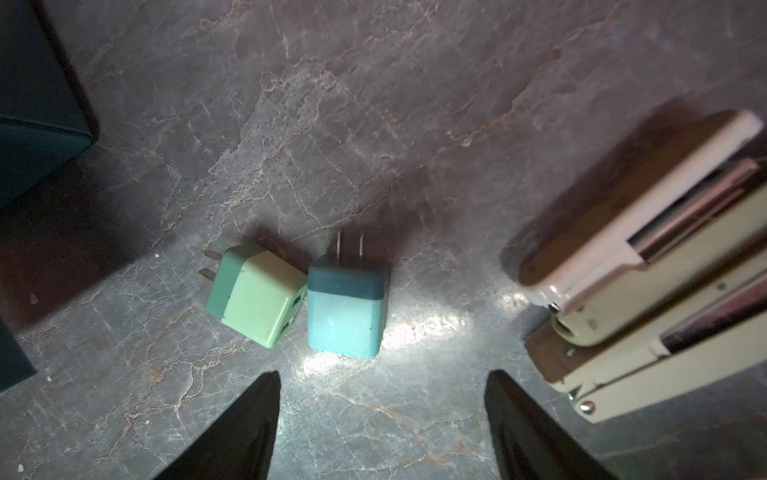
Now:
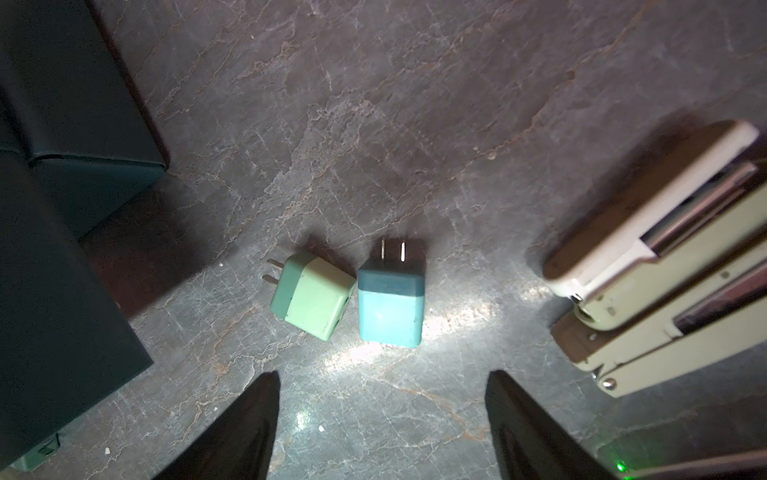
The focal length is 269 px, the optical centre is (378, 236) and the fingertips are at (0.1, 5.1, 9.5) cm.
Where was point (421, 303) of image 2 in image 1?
[381, 308]
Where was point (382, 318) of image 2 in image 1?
[334, 323]
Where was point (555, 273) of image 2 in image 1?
[532, 279]
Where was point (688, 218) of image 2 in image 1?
[680, 220]
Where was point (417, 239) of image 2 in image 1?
[380, 235]
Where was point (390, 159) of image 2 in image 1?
[352, 141]
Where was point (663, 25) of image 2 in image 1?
[658, 3]
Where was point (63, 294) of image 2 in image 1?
out of view
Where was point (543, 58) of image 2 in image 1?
[526, 33]
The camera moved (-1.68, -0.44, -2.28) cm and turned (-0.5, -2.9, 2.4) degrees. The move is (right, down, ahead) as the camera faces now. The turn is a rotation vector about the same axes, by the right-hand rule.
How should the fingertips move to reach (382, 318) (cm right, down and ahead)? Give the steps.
In image 1: (334, 323)
Lens distortion: small
With the camera's turn undone = (334, 323) rotated by (0.5, 2.9, -2.4) degrees = (352, 321)
Parallax in x = 352 - 382 = -30 px
Pixels from centre = 352 - 378 = -26 px
Depth = (focal length × move right - pixels from centre × move ahead) / parallax = (269 × (-1.68) - (-26) × (-2.28)) / (-30) = (-451.92 - 59.28) / (-30) = -511.2 / (-30) = 17.0 cm
Right of the camera ≈ 0.3 cm
Down from the camera ≈ 4.8 cm
From the fingertips = (right, down, depth) - fingertips = (0.3, 4.8, 17.0) - (0.1, 5.1, 9.5) = (0.2, -0.3, 7.5) cm
Between the fingers? no
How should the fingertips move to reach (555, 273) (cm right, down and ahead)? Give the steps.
In image 1: (532, 279)
Lens distortion: small
With the camera's turn undone = (532, 279) rotated by (0.5, 2.9, -2.4) degrees = (552, 271)
Parallax in x = 552 - 555 = -3 px, too small to triangulate
Depth by eye ≈ 14.8 cm
Right of the camera = (x - centre x) × depth / focal length = (555 - 378) × 14.8 / 269 = 9.7 cm
Down from the camera = (y - centre y) × depth / focal length = (273 - 236) × 14.8 / 269 = 2.0 cm
From the fingertips = (right, down, depth) - fingertips = (9.7, 2.0, 14.8) - (0.1, 5.1, 9.5) = (9.6, -3.1, 5.3) cm
Between the fingers? no
